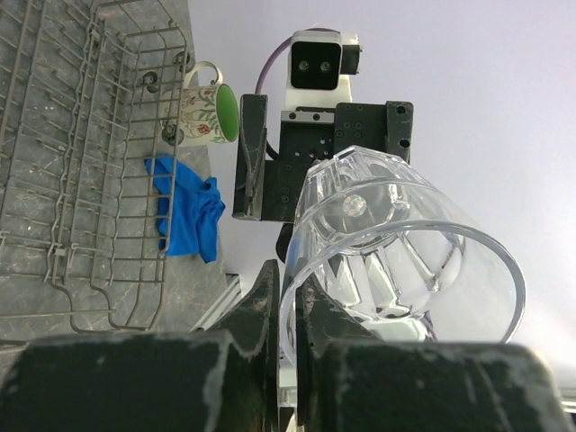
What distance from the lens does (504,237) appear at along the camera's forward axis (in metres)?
0.748

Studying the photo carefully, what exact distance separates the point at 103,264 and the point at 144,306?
11.7cm

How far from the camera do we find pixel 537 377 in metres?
0.032

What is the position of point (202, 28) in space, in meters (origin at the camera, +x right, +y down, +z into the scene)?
(-0.200, -0.412, 0.768)

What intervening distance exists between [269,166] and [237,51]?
0.585m

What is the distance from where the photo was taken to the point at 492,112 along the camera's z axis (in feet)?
2.276

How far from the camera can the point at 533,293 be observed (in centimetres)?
76.3

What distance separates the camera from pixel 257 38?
2.466 ft

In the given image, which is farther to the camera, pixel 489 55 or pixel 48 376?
pixel 489 55

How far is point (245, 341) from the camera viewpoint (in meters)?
0.066

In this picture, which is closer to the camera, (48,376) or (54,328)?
(48,376)

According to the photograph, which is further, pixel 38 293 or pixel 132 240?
pixel 132 240

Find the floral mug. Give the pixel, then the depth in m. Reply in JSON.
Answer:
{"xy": [205, 115], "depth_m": 0.589}

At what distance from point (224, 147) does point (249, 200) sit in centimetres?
62.7

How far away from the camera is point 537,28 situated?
0.645 m

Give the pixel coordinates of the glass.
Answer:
(405, 243)

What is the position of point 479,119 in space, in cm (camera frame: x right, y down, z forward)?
(37.4, -19.4, 70.1)

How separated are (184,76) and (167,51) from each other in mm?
162

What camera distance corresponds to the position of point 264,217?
11.20 inches
